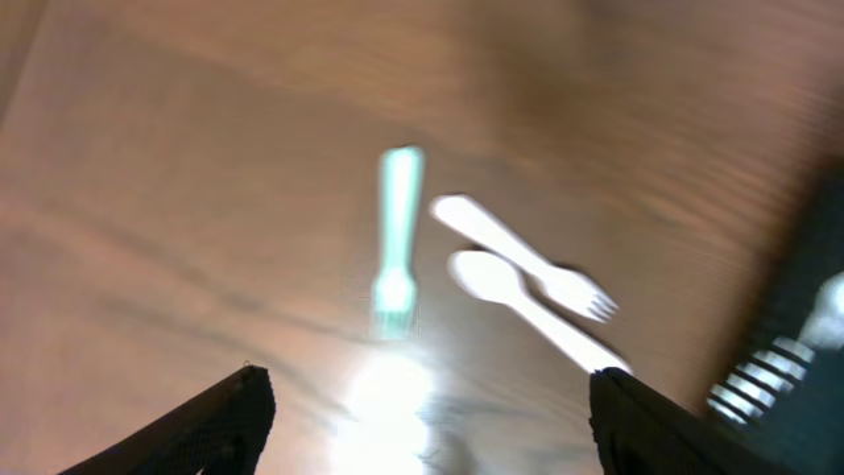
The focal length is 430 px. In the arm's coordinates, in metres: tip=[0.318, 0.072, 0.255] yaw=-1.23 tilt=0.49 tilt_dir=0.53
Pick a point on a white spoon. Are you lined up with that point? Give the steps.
White spoon: at (484, 275)
Spot straight below the gripper: (455, 287)
Offset right in the image ≈ 0.024 m
Offset up in the image ≈ 0.012 m
Image right, in the arm's axes = (cos(yaw), sin(yaw)) = (cos(-1.23), sin(-1.23)) = (0.334, -0.942)
Image up, in the arm's axes = (-sin(yaw), cos(yaw)) = (0.942, 0.334)
Move = offset right × image right + offset up × image up = 0.024 × (0.334, -0.942) + 0.012 × (0.942, 0.334) = (0.019, -0.019) m
Goal = tip + move = (0.318, 0.072) + (0.019, -0.019) = (0.337, 0.053) m
Length of the move = √(0.019² + (-0.019)²) = 0.027 m
Lined up (within 0.02 m)? 0.027 ≥ 0.02, so no
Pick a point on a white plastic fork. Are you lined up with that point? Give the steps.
White plastic fork: at (570, 288)
Spot straight below the gripper: (455, 287)
Offset right in the image ≈ 0.094 m
Offset up in the image ≈ 0.002 m
Image right, in the arm's axes = (cos(yaw), sin(yaw)) = (cos(-1.23), sin(-1.23)) = (0.334, -0.942)
Image up, in the arm's axes = (-sin(yaw), cos(yaw)) = (0.942, 0.334)
Move = offset right × image right + offset up × image up = 0.094 × (0.334, -0.942) + 0.002 × (0.942, 0.334) = (0.033, -0.088) m
Goal = tip + move = (0.318, 0.072) + (0.033, -0.088) = (0.351, -0.016) m
Length of the move = √(0.033² + (-0.088)²) = 0.094 m
Lined up (within 0.02 m)? 0.094 ≥ 0.02, so no
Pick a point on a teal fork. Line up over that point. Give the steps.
Teal fork: at (402, 160)
Spot straight below the gripper: (455, 287)
Offset right in the image ≈ -0.045 m
Offset up in the image ≈ 0.107 m
Image right, in the arm's axes = (cos(yaw), sin(yaw)) = (cos(-1.23), sin(-1.23)) = (0.334, -0.942)
Image up, in the arm's axes = (-sin(yaw), cos(yaw)) = (0.942, 0.334)
Move = offset right × image right + offset up × image up = -0.045 × (0.334, -0.942) + 0.107 × (0.942, 0.334) = (0.086, 0.078) m
Goal = tip + move = (0.318, 0.072) + (0.086, 0.078) = (0.404, 0.150) m
Length of the move = √(0.086² + 0.078²) = 0.116 m
Lined up before the move (within 0.02 m)? 0.116 ≥ 0.02, so no
